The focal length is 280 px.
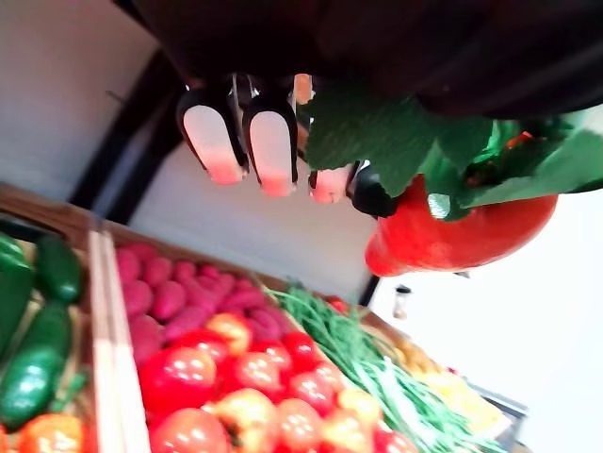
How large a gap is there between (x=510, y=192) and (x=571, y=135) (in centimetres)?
2.7

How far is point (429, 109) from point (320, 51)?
0.03m

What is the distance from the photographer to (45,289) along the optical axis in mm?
351

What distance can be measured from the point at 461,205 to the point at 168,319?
0.44 metres

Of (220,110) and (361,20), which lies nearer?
(361,20)

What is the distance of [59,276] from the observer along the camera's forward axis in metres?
0.36

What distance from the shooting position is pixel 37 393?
0.24 m

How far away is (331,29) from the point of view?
5.8cm

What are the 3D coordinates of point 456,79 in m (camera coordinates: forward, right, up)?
(0.060, 0.031, 0.033)

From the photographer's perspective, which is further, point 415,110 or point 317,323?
point 317,323

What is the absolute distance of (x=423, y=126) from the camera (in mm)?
102

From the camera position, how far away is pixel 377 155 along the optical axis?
0.11 m

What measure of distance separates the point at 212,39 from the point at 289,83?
0.112 feet

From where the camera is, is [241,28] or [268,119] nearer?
[241,28]

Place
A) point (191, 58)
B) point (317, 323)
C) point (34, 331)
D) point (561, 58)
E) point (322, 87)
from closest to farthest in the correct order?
point (561, 58), point (191, 58), point (322, 87), point (34, 331), point (317, 323)

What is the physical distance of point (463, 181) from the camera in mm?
137

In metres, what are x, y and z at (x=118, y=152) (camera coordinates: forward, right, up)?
(0.588, -0.395, 0.170)

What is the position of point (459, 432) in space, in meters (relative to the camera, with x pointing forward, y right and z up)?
(0.493, 0.259, -0.343)

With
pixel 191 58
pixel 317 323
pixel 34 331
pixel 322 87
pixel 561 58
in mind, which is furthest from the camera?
pixel 317 323

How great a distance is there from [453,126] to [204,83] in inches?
3.15

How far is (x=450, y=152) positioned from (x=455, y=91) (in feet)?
0.12

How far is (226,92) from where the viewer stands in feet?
0.31

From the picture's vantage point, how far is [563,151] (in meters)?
0.10
